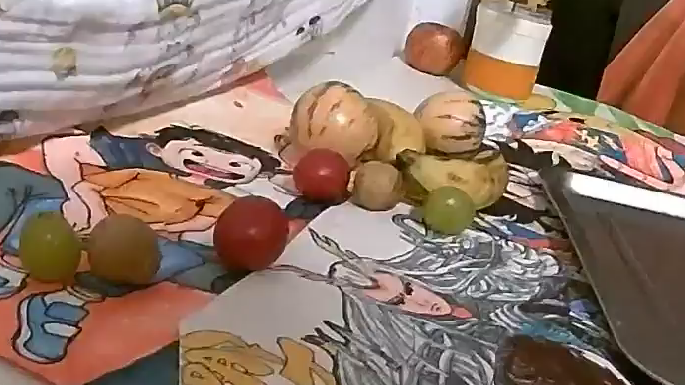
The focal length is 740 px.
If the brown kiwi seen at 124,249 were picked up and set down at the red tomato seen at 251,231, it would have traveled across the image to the right.
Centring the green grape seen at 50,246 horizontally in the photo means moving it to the right.
